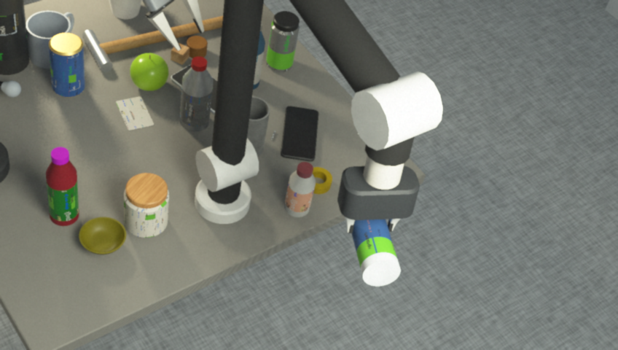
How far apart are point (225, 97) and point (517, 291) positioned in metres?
1.445

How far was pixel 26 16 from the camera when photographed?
2077 millimetres

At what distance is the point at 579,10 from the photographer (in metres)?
3.668

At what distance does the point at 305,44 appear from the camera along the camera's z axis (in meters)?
3.295

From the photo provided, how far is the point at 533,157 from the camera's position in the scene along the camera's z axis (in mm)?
3094

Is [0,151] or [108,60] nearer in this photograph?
[0,151]

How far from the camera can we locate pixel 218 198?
1.754 metres

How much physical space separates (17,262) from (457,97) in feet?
6.300

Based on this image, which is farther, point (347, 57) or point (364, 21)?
point (364, 21)

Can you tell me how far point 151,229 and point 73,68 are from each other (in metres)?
0.396

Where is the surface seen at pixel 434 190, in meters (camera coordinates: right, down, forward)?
(0.389, 0.049, 2.931)

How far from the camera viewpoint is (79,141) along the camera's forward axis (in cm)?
186.0

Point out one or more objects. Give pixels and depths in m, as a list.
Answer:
- card [135, 113]: 1.932 m
- block [180, 55]: 2.030 m

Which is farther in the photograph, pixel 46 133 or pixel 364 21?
pixel 364 21

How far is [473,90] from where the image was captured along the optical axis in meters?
3.266

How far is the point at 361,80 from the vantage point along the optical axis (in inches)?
47.89

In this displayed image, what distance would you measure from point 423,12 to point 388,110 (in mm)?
2425

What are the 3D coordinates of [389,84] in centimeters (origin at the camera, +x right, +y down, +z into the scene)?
(10.2, -11.4, 119.9)
